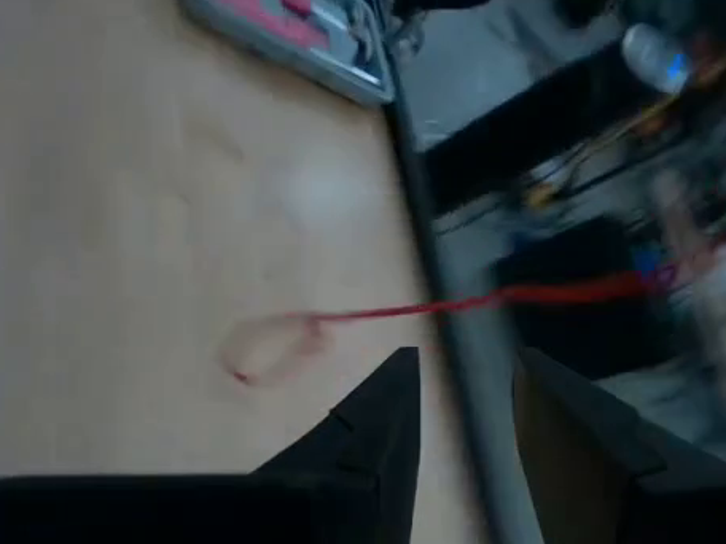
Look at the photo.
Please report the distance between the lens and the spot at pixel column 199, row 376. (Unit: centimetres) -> 28.7 cm
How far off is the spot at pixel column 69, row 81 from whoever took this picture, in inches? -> 11.6 in
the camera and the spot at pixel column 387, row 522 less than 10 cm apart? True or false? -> true
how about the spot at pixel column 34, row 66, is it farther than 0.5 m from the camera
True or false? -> false
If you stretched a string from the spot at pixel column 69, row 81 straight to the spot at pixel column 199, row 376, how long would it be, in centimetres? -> 17.4 cm
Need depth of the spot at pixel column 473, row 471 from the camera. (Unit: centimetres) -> 41.3 cm
